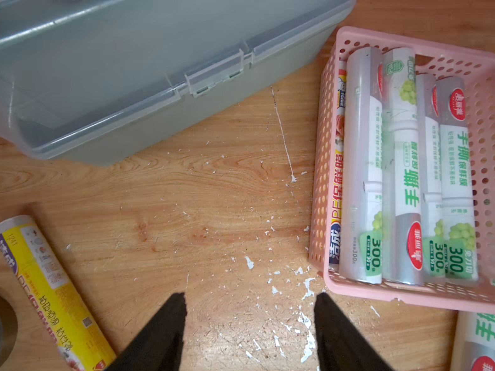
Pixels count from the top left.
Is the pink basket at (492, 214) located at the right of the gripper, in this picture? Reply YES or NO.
YES
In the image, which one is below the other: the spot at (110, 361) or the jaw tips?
the spot at (110, 361)
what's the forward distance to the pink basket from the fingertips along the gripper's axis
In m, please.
0.18
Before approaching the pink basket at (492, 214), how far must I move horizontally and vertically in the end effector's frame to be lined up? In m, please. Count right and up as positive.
0.35, -0.08
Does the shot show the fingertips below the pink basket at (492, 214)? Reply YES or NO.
YES
